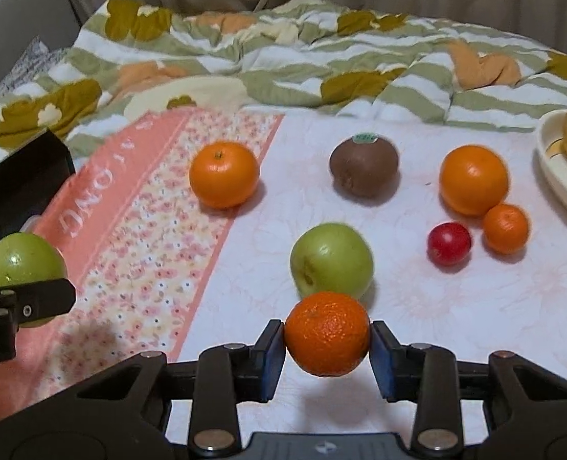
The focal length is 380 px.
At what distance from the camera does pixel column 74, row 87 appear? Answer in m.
0.889 m.
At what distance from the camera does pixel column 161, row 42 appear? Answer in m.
0.957 m.
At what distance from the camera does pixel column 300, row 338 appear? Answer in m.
0.128 m.
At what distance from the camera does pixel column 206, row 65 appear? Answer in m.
0.922 m.
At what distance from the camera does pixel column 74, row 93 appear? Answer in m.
0.882 m.
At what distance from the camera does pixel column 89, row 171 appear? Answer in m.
0.362 m.
